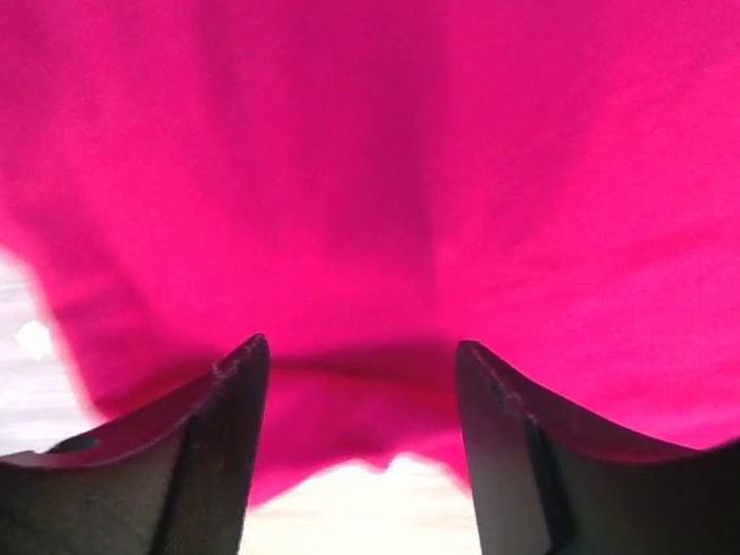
> please estimate depth for the spot at pixel x=195, y=112
[A] 10.1 centimeters
[B] 15.1 centimeters
B
> please estimate depth for the spot at pixel x=459, y=256
[A] 10.2 centimeters
[B] 16.5 centimeters
B
> please estimate depth for the spot at pixel x=96, y=309
[A] 9.6 centimeters
[B] 19.9 centimeters
[C] 2.3 centimeters
[D] 4.7 centimeters
B
> please estimate depth for the spot at pixel x=446, y=447
[A] 20.8 centimeters
[B] 13.0 centimeters
[C] 5.1 centimeters
[D] 8.1 centimeters
A
> please estimate depth for the spot at pixel x=230, y=417
[A] 10.6 centimeters
[B] 17.3 centimeters
[C] 6.6 centimeters
A
> please estimate depth for the spot at pixel x=210, y=91
[A] 27.7 centimeters
[B] 7.7 centimeters
[C] 52.4 centimeters
[D] 14.6 centimeters
D
> Estimate the camera's range to the spot at pixel x=281, y=405.
[A] 21.6 centimeters
[B] 34.2 centimeters
[C] 13.6 centimeters
A
